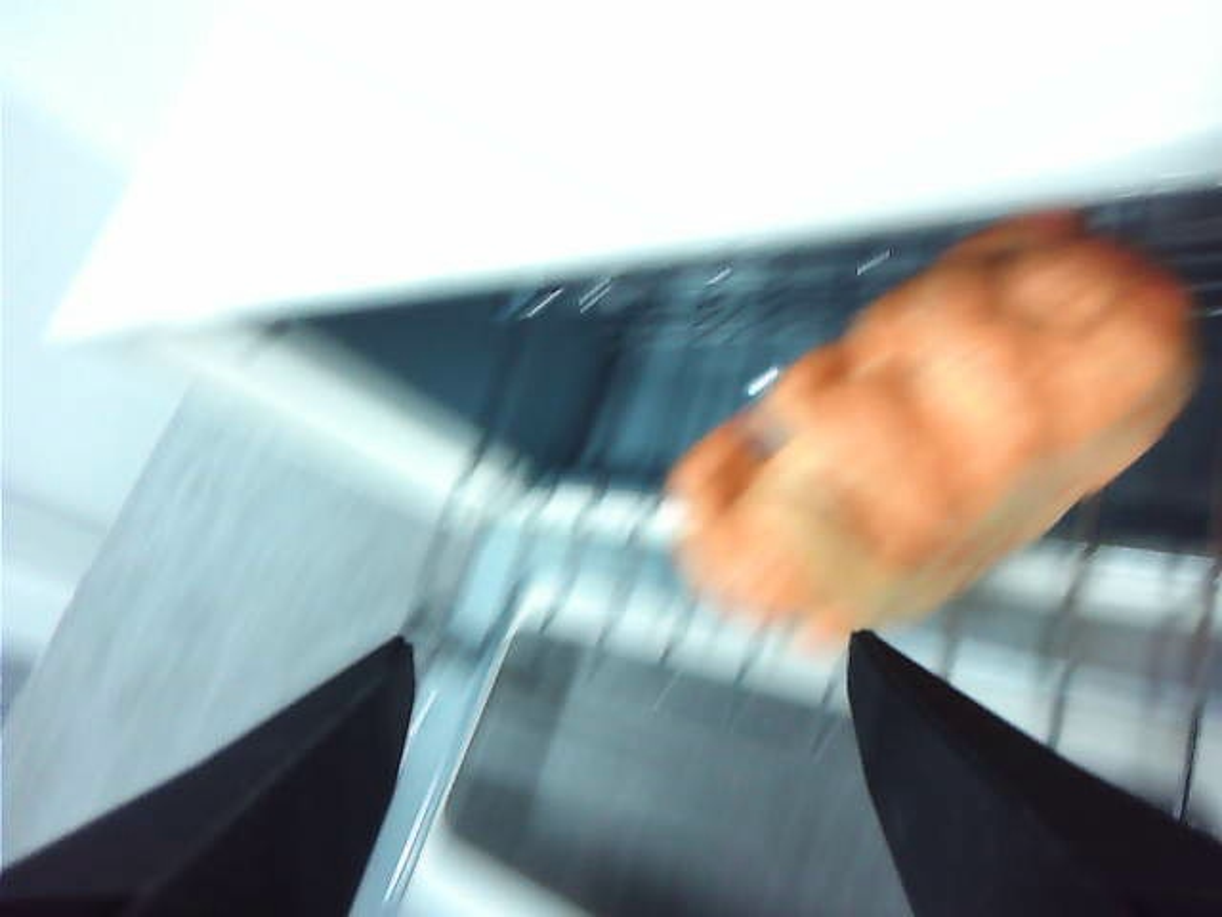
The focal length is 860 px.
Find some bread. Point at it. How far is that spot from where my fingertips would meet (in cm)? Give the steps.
Where the fingertips would meet: pixel (633, 662), depth: about 12.3 cm
Bread: pixel (936, 449), depth: about 15.4 cm
Forward = object depth - fingertip depth = 15.4 - 12.3 = 3.1 cm
Right of the fingertips: about 5.4 cm
Down from the fingertips: about -3.1 cm
Distance = sqrt(forward^2 + right^2 + down^2) = sqrt(3.1^2 + 5.4^2 + (-3.1)^2) = 7.0 cm
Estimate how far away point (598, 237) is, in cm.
9.8
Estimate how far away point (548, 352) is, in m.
0.347
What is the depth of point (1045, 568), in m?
0.208
